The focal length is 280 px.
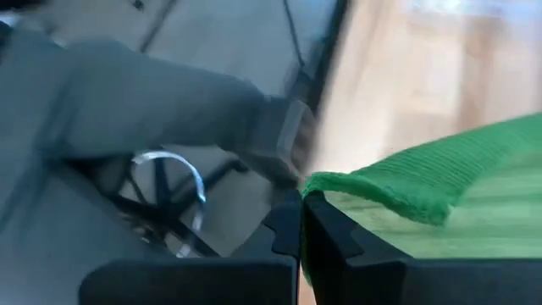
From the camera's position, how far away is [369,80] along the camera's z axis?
0.749 feet

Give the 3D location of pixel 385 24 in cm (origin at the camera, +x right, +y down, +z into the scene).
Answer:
(9.9, -11.6, 24.6)

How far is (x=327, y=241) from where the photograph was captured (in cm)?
6.9

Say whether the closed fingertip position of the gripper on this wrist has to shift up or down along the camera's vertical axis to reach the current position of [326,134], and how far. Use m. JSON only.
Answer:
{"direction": "up", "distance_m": 0.034}

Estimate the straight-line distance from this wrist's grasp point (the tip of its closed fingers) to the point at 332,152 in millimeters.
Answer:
111

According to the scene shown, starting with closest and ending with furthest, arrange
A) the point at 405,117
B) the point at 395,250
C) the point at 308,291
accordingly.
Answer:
the point at 395,250 < the point at 308,291 < the point at 405,117

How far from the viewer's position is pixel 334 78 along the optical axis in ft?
0.79

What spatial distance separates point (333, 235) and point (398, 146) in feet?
0.50

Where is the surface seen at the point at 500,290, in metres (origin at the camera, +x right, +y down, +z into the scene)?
(0.030, 0.018, 0.037)

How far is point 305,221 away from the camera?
89 millimetres

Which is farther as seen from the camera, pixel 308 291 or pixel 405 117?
pixel 405 117

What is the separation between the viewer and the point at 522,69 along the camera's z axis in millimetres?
193

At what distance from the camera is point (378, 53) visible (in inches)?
9.30

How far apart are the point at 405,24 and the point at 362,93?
7.9 centimetres

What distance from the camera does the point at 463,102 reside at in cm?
19.6

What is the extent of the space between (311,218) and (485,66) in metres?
0.20

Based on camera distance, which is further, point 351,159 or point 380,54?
point 380,54

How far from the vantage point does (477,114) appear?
19.0cm

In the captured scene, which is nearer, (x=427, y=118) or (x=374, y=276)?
(x=374, y=276)

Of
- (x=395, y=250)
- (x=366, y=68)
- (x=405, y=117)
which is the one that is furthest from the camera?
(x=366, y=68)

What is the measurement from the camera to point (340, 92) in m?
0.23

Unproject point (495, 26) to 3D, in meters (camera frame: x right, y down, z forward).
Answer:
(0.171, -0.099, 0.212)

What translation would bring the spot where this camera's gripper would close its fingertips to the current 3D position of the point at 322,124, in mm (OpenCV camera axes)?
(27, -43, 117)

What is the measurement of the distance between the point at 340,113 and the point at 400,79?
0.179 ft

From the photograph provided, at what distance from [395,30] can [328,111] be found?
0.10 meters

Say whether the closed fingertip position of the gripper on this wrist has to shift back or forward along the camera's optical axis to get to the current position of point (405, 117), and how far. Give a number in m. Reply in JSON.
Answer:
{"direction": "forward", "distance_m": 0.097}
